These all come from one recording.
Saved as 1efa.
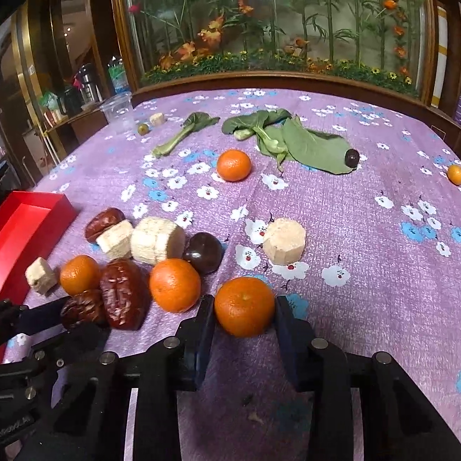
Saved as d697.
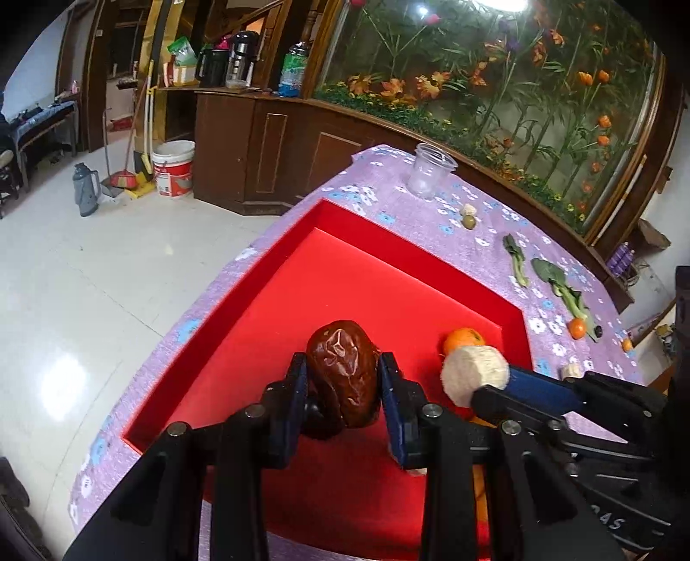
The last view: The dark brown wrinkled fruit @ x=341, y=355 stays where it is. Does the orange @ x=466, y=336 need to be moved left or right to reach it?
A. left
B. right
A.
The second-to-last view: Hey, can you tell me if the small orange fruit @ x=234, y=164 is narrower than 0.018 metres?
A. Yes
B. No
B.
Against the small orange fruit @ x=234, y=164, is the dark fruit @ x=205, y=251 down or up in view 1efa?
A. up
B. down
B.
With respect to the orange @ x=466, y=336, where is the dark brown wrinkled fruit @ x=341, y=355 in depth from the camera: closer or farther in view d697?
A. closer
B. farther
A.
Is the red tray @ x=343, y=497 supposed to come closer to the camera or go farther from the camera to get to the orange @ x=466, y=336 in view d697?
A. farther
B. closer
A.
